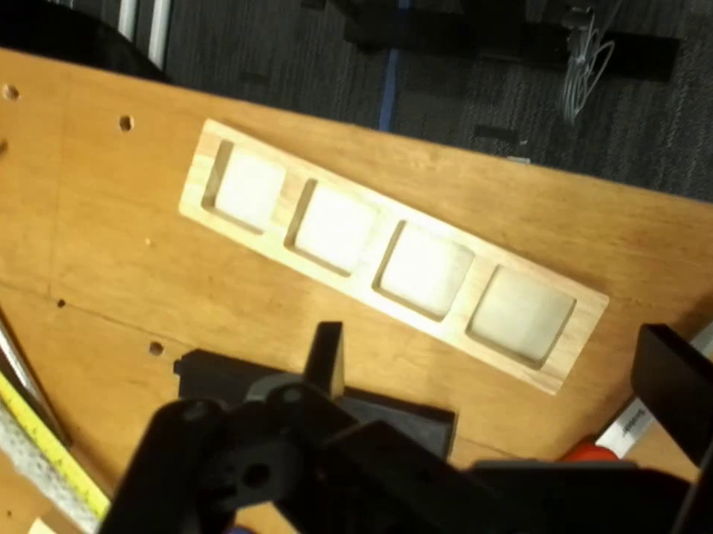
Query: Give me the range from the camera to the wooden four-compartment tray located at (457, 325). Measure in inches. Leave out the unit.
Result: 10.6
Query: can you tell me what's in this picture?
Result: a light wooden tray with four square compartments sits on a wooden workbench, with a dark gripper in the foreground, a few tools around the edges and dark carpet behind.
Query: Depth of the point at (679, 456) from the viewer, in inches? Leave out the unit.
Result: 9.8
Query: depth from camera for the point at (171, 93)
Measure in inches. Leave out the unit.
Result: 12.2
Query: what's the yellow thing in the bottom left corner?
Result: a measuring tape or ruler
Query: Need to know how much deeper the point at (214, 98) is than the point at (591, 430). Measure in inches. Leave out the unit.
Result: 1.6
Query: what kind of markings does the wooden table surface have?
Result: it has visible wood grain with a few small round holes in it.
